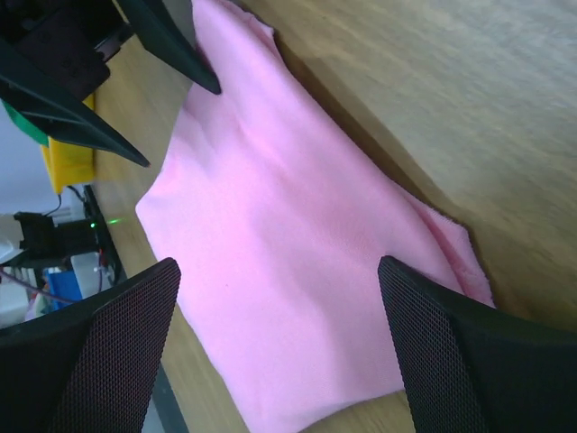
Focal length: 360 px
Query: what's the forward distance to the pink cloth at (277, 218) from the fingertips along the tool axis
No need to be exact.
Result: 4 cm.
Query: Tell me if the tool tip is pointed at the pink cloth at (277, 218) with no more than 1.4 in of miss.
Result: Yes.
